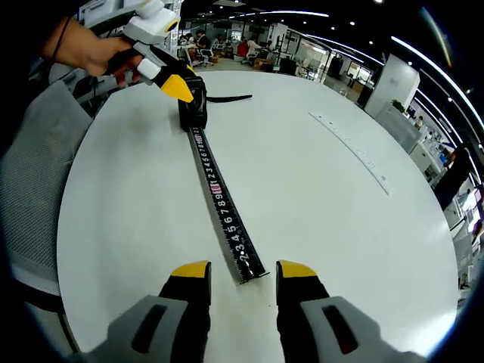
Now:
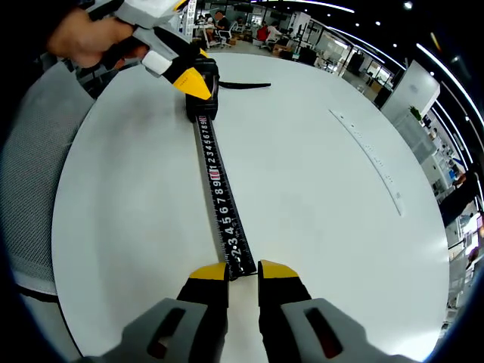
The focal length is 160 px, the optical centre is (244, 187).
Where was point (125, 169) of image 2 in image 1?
[127, 175]
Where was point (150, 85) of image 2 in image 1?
[144, 103]
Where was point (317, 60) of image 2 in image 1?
[297, 69]
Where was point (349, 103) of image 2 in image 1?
[330, 105]
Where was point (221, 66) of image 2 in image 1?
[207, 83]
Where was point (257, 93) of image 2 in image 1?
[242, 105]
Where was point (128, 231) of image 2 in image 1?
[133, 228]
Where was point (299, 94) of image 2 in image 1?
[280, 103]
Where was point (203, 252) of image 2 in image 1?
[205, 240]
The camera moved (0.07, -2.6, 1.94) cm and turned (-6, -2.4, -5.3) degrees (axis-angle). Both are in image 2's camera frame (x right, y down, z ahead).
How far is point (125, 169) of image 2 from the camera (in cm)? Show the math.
In image 1: (127, 175)
Lens distortion: too large to triangulate
Depth ~ 15.6 cm
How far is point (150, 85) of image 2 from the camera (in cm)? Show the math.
In image 1: (144, 103)
Lens distortion: too large to triangulate
Depth ~ 26.4 cm
